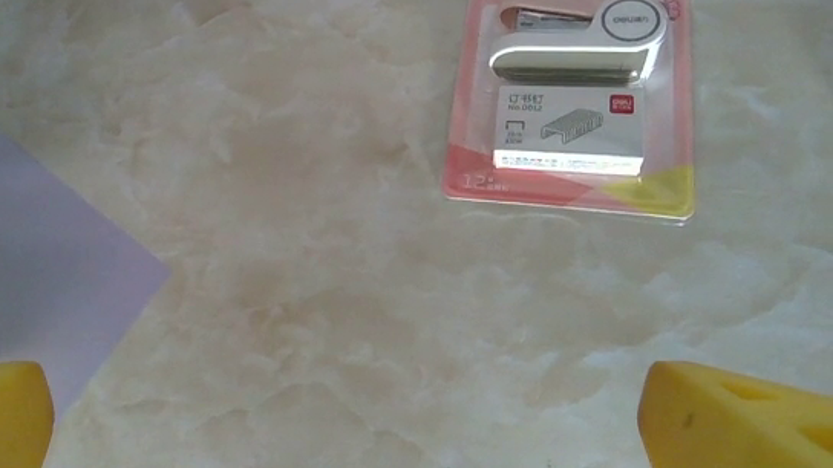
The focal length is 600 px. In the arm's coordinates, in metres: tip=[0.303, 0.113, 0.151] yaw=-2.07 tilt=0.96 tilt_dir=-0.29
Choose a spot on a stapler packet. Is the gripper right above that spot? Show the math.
Stapler packet: at (573, 84)
Where the gripper would land: (457, 439)
Offset right in the picture ≈ 0.060 m
Offset up in the picture ≈ 0.127 m
Picture right, in the arm's axes = (cos(yaw), sin(yaw)) = (cos(-2.07), sin(-2.07)) = (-0.479, -0.878)
Picture up, in the arm's axes = (-sin(yaw), cos(yaw)) = (0.878, -0.479)
Move = offset right × picture right + offset up × picture up = 0.060 × (-0.479, -0.878) + 0.127 × (0.878, -0.479) = (0.083, -0.114) m
Goal = tip + move = (0.303, 0.113) + (0.083, -0.114) = (0.386, -0.001) m
Length of the move = √(0.083² + (-0.114)²) = 0.141 m
Lined up (within 0.02 m)? 0.141 ≥ 0.02, so no
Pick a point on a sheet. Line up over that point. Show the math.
Sheet: at (20, 251)
Where the gripper would land: (457, 439)
Offset right in the picture ≈ -0.210 m
Offset up in the picture ≈ 0.091 m
Picture right, in the arm's axes = (cos(yaw), sin(yaw)) = (cos(-2.07), sin(-2.07)) = (-0.479, -0.878)
Picture up, in the arm's axes = (-sin(yaw), cos(yaw)) = (0.878, -0.479)
Move = offset right × picture right + offset up × picture up = -0.210 × (-0.479, -0.878) + 0.091 × (0.878, -0.479) = (0.180, 0.141) m
Goal = tip + move = (0.303, 0.113) + (0.180, 0.141) = (0.483, 0.254) m
Length of the move = √(0.180² + 0.141²) = 0.229 m
Lined up already (within 0.02 m)? 0.229 ≥ 0.02, so no
